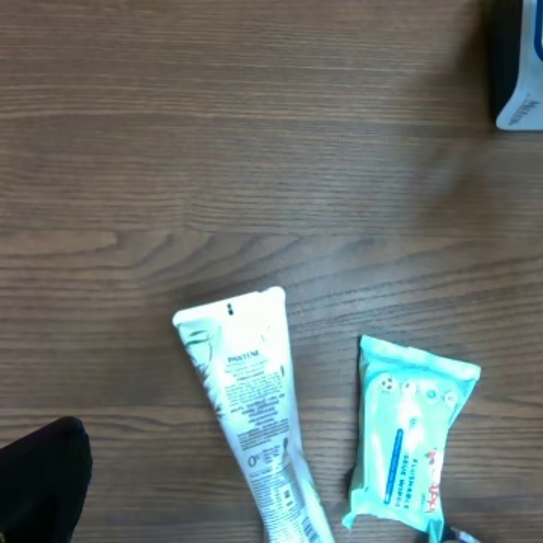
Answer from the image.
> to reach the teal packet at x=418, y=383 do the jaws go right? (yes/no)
Yes
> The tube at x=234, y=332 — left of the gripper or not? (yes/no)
Yes
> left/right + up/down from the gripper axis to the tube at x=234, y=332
The gripper should go 69 millimetres left and 110 millimetres down.
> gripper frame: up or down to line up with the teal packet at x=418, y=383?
Go down.
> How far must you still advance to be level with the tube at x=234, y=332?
209 millimetres.
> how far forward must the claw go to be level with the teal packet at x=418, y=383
It's 205 millimetres.
